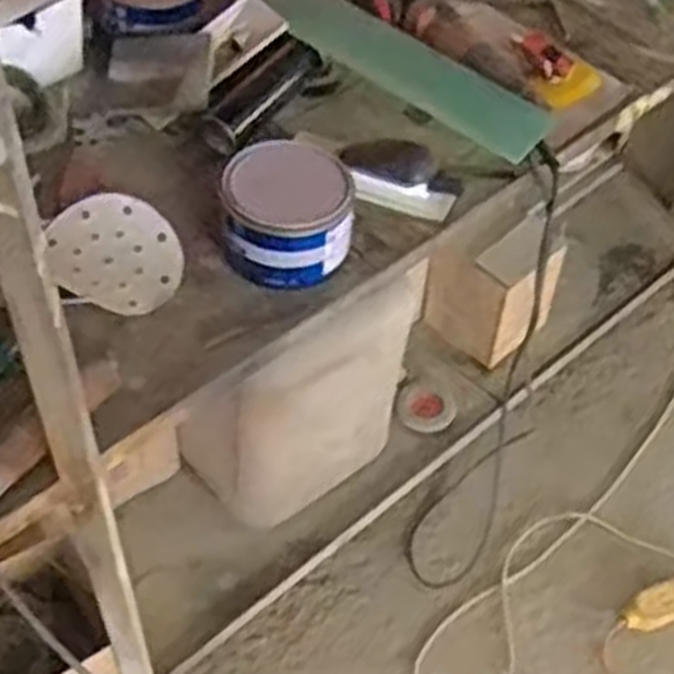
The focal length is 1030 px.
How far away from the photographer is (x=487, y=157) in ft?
3.918

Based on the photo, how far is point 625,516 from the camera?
1699mm

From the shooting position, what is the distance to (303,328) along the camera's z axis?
1029 mm

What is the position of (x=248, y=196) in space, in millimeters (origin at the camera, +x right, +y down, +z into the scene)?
(-87, -137, 1021)

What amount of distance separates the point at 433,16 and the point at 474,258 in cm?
44.0

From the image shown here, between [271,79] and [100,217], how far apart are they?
0.273 metres

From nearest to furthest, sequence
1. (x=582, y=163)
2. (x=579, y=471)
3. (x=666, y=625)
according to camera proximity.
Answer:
(x=666, y=625)
(x=579, y=471)
(x=582, y=163)

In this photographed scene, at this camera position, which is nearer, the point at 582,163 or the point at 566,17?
the point at 566,17

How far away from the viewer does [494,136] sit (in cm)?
119.3

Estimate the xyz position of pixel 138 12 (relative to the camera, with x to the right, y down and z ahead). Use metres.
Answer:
(-0.229, -0.375, 1.221)

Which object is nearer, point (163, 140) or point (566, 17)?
point (163, 140)

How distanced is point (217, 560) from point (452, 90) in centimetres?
70.2

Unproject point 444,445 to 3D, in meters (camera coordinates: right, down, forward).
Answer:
(0.167, 0.169, 1.591)

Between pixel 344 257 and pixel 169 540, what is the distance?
1.888 ft

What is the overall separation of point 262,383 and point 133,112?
34.2cm

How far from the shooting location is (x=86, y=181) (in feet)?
3.735

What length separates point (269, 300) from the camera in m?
1.034

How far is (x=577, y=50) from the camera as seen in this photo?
1.332 meters

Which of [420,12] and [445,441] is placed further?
[445,441]

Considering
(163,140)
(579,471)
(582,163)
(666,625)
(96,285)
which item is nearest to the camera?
(96,285)

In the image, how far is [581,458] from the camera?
5.755 feet

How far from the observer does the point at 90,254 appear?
1.052 metres

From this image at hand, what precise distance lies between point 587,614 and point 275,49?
3.099 feet
